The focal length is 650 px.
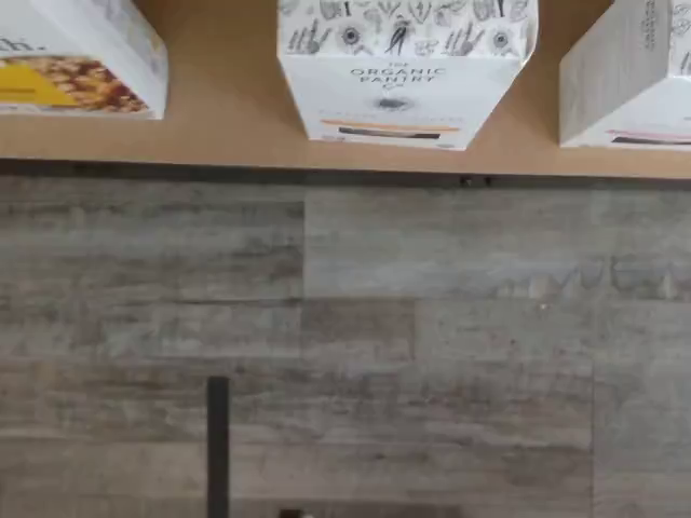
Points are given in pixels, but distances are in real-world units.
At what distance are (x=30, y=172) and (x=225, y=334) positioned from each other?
0.219 meters

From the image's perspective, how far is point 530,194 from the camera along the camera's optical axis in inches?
22.16

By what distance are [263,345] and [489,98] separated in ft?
0.967

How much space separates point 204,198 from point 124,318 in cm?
12.5

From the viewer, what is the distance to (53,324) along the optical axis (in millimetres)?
565

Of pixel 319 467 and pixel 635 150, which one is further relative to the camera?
pixel 319 467

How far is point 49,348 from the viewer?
0.565 meters

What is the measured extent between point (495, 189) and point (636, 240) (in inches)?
4.98

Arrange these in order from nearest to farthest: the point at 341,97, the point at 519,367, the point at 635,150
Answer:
the point at 341,97, the point at 635,150, the point at 519,367

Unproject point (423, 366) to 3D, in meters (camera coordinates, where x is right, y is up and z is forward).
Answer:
(0.059, -0.082, 0.557)

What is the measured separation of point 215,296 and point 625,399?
1.179 ft

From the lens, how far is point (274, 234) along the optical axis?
22.27 inches

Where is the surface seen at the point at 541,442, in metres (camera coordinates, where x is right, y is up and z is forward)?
(0.157, -0.145, 0.551)

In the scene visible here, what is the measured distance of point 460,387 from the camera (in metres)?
0.556

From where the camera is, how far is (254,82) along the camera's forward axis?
0.496 metres

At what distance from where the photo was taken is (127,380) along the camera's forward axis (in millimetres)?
562

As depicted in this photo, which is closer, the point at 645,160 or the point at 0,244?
the point at 645,160

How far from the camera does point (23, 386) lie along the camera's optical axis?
564 mm

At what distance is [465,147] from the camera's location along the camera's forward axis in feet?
1.578

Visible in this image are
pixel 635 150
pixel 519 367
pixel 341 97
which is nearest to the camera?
pixel 341 97

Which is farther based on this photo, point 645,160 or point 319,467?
point 319,467

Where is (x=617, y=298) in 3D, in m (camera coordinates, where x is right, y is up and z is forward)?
(0.223, -0.023, 0.556)

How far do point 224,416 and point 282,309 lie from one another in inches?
4.08
